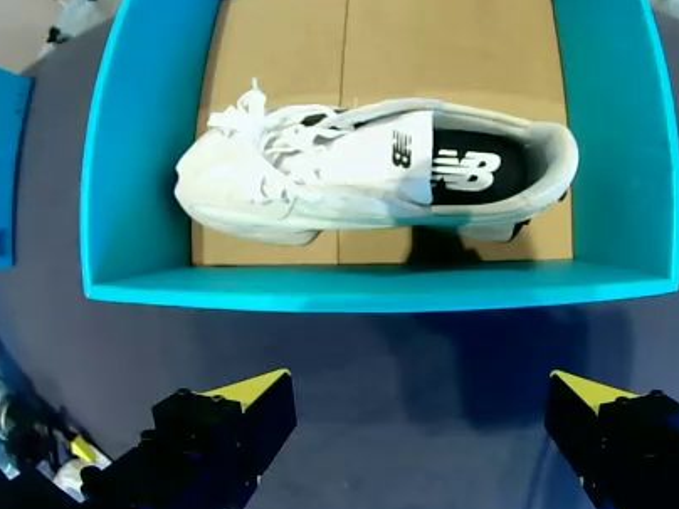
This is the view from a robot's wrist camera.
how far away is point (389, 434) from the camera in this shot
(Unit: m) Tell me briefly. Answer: Roughly 0.309 m from the viewpoint.
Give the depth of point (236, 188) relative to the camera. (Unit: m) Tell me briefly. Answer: Close to 0.236 m.
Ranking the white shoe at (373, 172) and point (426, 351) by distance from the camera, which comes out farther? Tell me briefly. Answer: Point (426, 351) is further away.
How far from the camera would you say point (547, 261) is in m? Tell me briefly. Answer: I'd say 0.263 m.
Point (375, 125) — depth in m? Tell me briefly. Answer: I'd estimate 0.194 m.
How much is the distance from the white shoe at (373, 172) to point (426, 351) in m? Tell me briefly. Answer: They're about 0.179 m apart.
